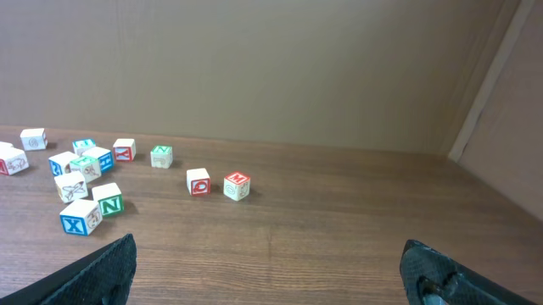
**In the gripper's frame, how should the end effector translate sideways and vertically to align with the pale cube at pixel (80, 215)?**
22.1 cm left; 12.9 cm down

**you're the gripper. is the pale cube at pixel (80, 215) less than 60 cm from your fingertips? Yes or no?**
yes

